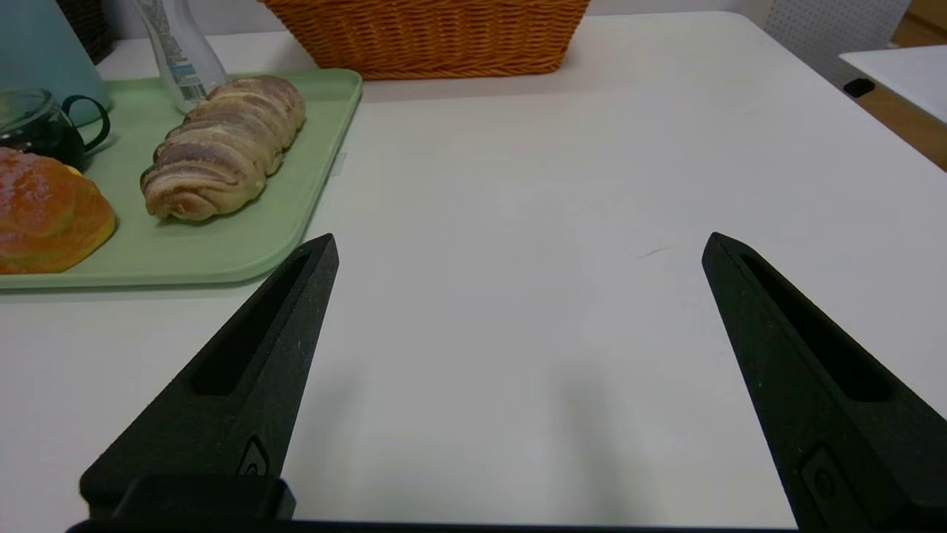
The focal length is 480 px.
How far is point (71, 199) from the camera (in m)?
0.264
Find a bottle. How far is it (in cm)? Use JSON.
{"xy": [178, 55], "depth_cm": 37.1}
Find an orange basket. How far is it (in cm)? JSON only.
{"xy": [429, 33], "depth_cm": 42.2}
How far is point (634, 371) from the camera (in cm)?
20.3
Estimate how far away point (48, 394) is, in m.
0.206
